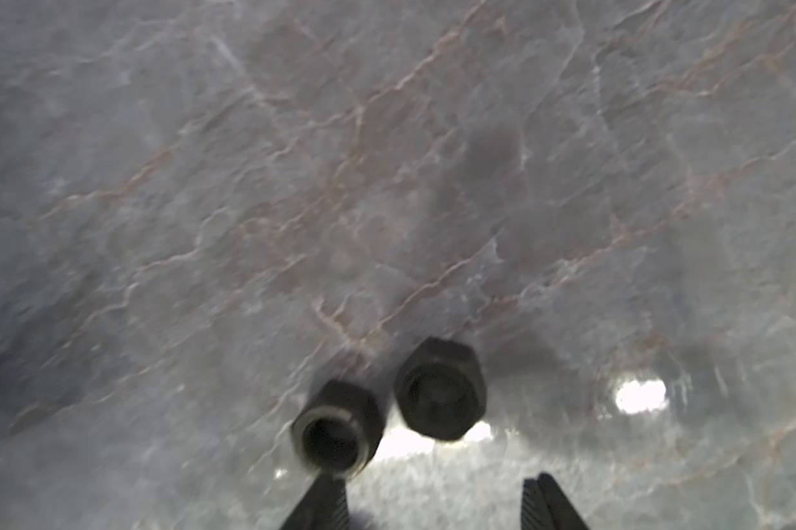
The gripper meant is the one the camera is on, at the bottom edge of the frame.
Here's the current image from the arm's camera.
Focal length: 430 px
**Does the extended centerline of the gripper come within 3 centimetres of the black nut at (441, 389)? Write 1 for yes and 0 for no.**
1

